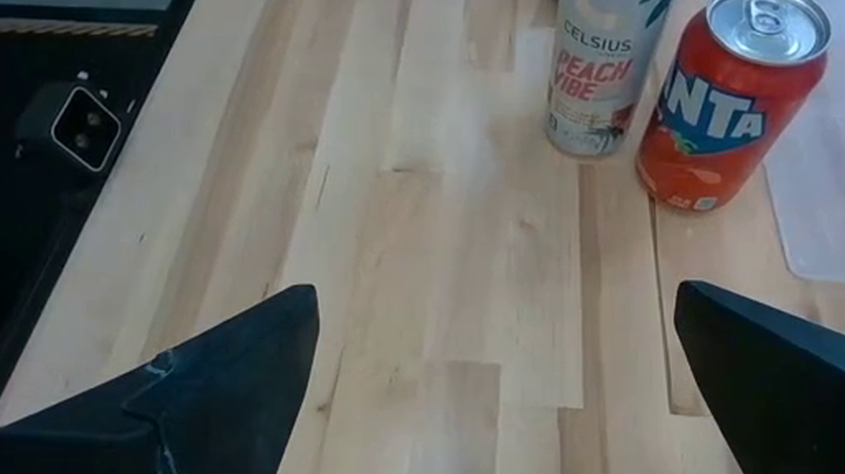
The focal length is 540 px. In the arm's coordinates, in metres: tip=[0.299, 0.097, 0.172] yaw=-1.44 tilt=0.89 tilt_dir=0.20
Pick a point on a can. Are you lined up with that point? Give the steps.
Can: at (746, 73)
Where the gripper would land, going straight down: (508, 445)
Error right in the picture ≈ 0.110 m
Error up in the picture ≈ 0.135 m
Picture right, in the arm's axes = (cos(yaw), sin(yaw)) = (cos(-1.44), sin(-1.44)) = (0.130, -0.991)
Picture up, in the arm's axes = (-sin(yaw), cos(yaw)) = (0.991, 0.130)
Move = error right × picture right + error up × picture up = 0.110 × (0.130, -0.991) + 0.135 × (0.991, 0.130) = (0.148, -0.091) m
New position = tip + move = (0.299, 0.097) + (0.148, -0.091) = (0.447, 0.006) m
Length of the move = √(0.148² + (-0.091)²) = 0.174 m
Lined up (within 0.02 m)? 0.174 ≥ 0.02, so no
